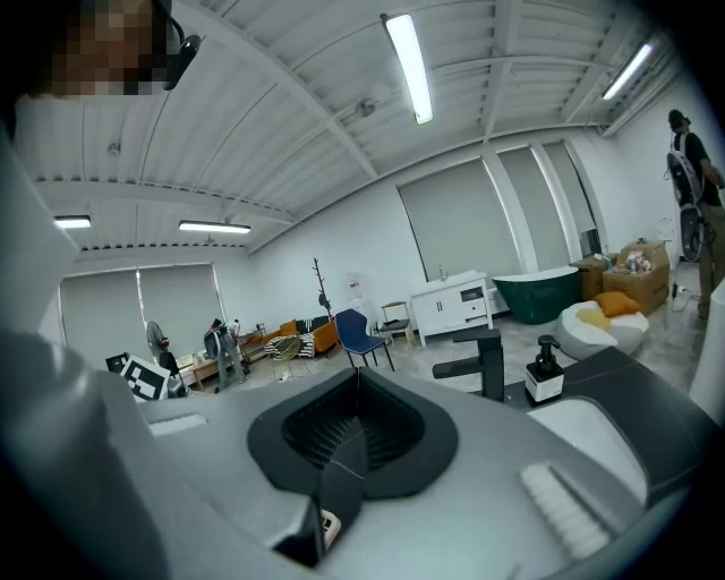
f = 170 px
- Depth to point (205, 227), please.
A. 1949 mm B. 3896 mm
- A.
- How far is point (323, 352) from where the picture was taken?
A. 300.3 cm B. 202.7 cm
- A.
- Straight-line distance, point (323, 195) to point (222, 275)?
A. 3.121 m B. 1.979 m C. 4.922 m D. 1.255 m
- A.
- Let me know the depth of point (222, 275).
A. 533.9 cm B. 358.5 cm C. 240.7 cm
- B.
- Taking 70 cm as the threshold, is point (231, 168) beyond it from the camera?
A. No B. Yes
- B.
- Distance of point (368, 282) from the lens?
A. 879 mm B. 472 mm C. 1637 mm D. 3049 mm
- D.
